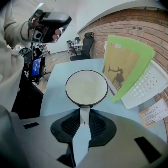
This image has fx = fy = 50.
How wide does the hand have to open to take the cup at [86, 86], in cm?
8.3cm
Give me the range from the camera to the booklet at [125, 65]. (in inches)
4.4in
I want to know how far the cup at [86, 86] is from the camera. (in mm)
95mm
